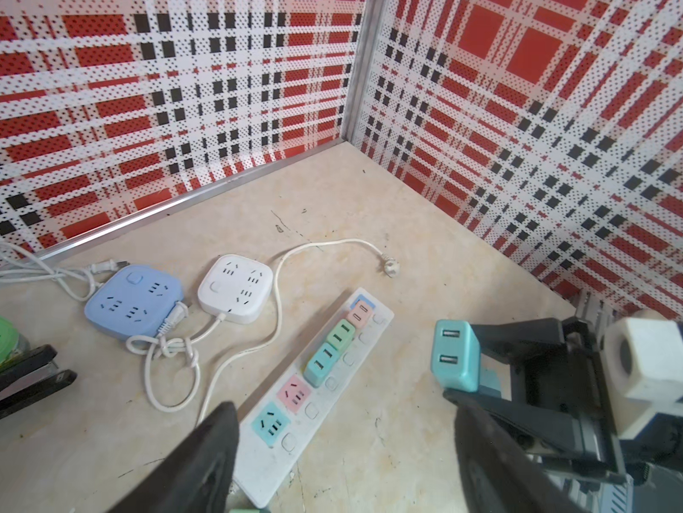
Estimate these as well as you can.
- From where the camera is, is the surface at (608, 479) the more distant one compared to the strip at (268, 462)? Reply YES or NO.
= NO.
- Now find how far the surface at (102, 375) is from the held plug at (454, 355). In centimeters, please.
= 43.4
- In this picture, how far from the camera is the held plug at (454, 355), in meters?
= 0.201
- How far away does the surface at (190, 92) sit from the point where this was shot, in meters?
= 0.520
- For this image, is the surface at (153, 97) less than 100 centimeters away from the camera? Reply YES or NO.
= YES.
